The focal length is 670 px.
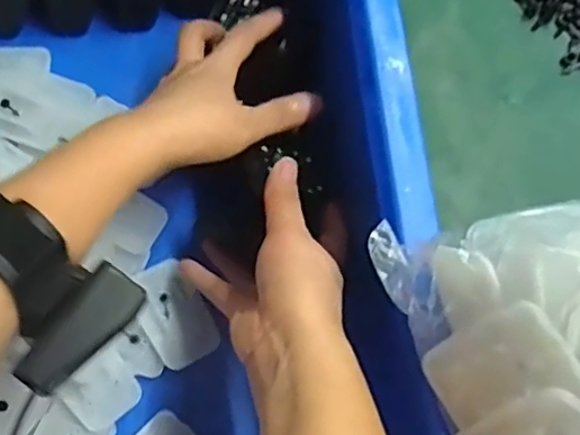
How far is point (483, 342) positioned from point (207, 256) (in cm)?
21.5

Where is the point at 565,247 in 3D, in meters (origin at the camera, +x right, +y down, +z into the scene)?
(0.100, 0.012, 0.265)

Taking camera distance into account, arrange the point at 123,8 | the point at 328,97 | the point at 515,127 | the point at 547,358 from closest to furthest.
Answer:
the point at 547,358
the point at 515,127
the point at 328,97
the point at 123,8

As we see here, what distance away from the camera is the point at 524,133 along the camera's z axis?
0.375 meters

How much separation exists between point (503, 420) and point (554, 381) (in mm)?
30

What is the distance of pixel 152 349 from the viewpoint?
429 mm

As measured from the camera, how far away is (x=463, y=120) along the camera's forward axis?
1.248ft

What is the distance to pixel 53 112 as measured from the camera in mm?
457

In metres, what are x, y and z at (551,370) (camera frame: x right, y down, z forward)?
(0.094, 0.057, 0.261)

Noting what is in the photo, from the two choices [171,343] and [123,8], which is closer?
[171,343]

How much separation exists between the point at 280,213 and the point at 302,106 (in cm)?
7.8

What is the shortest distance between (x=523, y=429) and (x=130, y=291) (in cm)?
18.2

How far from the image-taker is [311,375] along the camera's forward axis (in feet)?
0.990

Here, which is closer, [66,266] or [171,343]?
[66,266]

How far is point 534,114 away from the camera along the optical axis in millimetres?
377

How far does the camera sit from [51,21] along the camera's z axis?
0.467m

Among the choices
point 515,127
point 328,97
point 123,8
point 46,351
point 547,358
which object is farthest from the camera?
point 123,8

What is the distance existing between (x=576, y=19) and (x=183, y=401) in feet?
1.037

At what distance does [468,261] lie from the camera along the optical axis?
272 mm

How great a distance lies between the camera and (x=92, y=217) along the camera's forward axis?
1.081 feet

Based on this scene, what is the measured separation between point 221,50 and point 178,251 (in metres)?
0.137

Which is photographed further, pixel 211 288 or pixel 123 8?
pixel 123 8

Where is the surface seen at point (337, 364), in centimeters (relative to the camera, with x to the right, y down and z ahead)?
(2.0, 6.7, 30.6)
